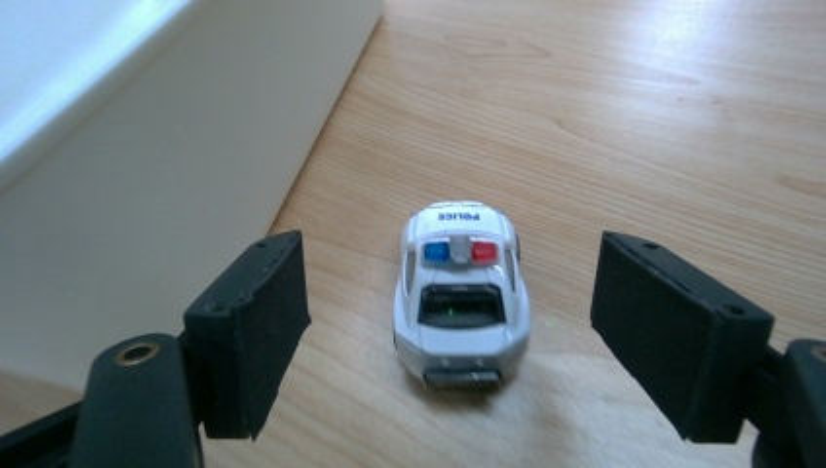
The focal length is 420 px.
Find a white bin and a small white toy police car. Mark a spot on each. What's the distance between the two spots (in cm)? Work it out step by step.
White bin: pixel (147, 147), depth ≈ 10.3 cm
Small white toy police car: pixel (460, 293), depth ≈ 11.9 cm
Difference across the image ≈ 8.7 cm
Depth difference = 11.9 - 10.3 = 1.6 cm
Total distance = √(difference across the image² + depth difference²) = √(8.7² + 1.6²) = 8.8 cm
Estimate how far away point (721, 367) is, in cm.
6.6
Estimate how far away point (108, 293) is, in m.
0.106
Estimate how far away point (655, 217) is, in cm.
16.3
